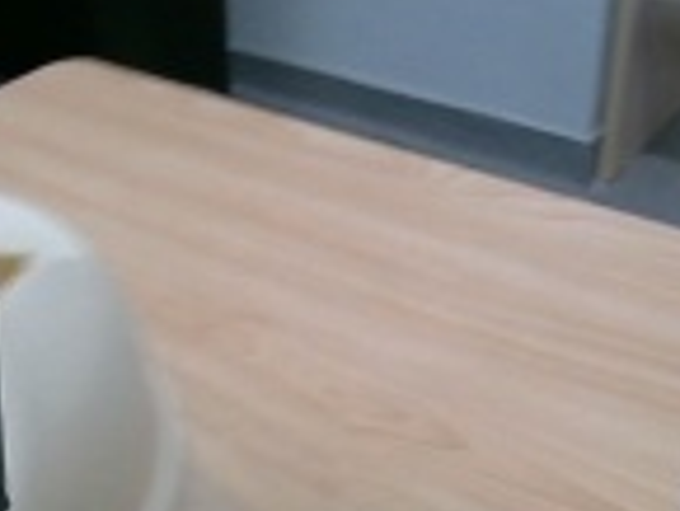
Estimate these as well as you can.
| range to the surface at x=7, y=100 | 65.3 centimeters |
| the surface at x=499, y=288 z-depth | 46.1 centimeters |
| measured distance the surface at x=499, y=288 to the surface at x=58, y=330 | 31.9 centimeters |
| the surface at x=110, y=419 depth (from camera) | 16.7 centimeters |
| camera-nearest of the surface at x=476, y=105 and the surface at x=447, y=489 | the surface at x=447, y=489 |
| the surface at x=447, y=489 / the surface at x=39, y=2 distance | 144.1 centimeters |
| farther from viewpoint the surface at x=58, y=330 vs the surface at x=39, y=2 | the surface at x=39, y=2 |
